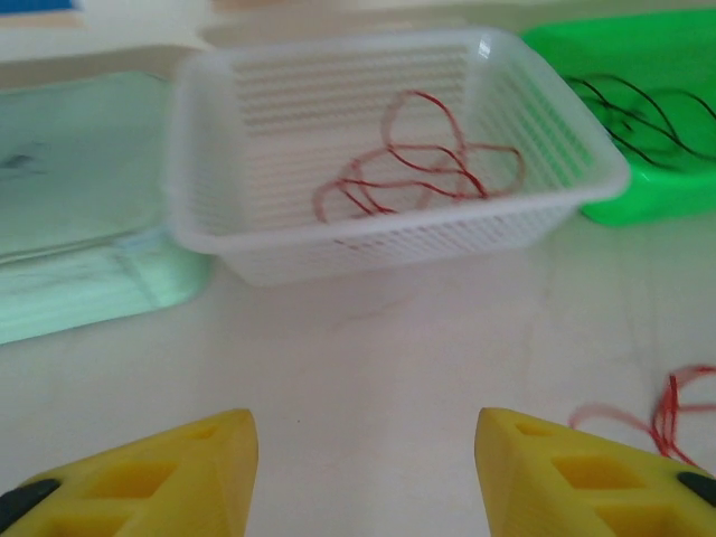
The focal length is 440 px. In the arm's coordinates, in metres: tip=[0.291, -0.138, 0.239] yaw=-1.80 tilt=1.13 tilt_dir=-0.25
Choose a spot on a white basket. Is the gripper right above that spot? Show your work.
White basket: at (272, 118)
Where the gripper would land: below the image
Offset right in the image ≈ -0.091 m
Offset up in the image ≈ 0.399 m
Image right, in the arm's axes = (cos(yaw), sin(yaw)) = (cos(-1.80), sin(-1.80)) = (-0.227, -0.974)
Image up, in the arm's axes = (-sin(yaw), cos(yaw)) = (0.974, -0.227)
Move = offset right · image right + offset up · image up = -0.091 · (-0.227, -0.974) + 0.399 · (0.974, -0.227) = (0.409, -0.002) m
New position = tip + move = (0.291, -0.138) + (0.409, -0.002) = (0.700, -0.140) m
Distance to move = √(0.409² + (-0.002)²) = 0.409 m
Lined up (within 0.02 m)? 0.409 ≥ 0.02, so no
